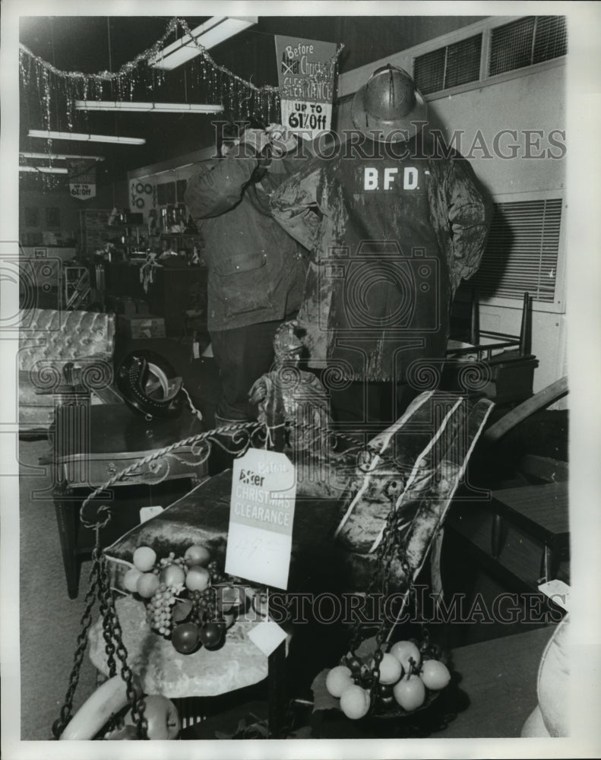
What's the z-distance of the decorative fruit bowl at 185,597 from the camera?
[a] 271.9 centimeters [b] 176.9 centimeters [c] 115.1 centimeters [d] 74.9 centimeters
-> [b]
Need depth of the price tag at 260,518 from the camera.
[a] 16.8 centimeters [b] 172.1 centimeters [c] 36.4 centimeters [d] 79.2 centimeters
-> [b]
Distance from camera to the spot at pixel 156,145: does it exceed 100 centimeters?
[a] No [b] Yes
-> [b]
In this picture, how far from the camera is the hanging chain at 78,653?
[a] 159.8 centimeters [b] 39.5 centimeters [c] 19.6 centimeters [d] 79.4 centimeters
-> [a]
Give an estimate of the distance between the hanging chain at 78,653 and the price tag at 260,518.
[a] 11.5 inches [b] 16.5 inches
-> [b]
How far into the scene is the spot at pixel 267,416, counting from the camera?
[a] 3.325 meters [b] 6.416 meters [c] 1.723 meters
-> [c]
